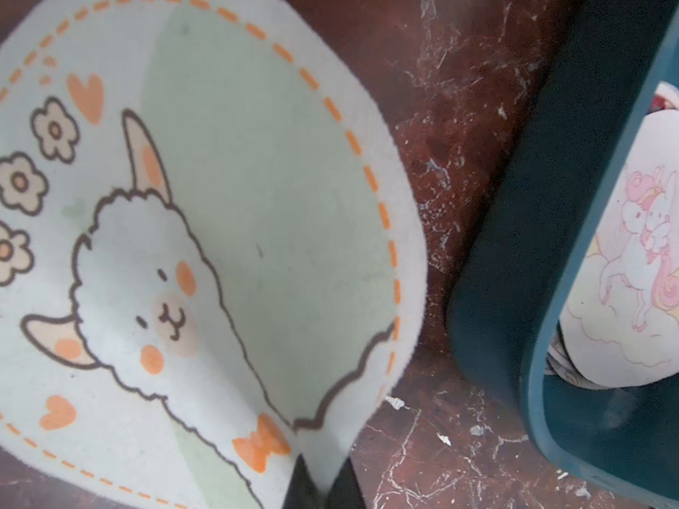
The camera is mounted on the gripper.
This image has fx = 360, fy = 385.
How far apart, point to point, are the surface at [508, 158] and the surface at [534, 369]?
125 millimetres
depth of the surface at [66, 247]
99 millimetres
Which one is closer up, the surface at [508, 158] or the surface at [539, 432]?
the surface at [539, 432]
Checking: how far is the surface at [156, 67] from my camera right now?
84 millimetres
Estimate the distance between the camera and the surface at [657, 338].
273 millimetres
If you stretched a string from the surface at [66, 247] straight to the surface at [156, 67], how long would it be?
54 millimetres
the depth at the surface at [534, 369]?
141 millimetres
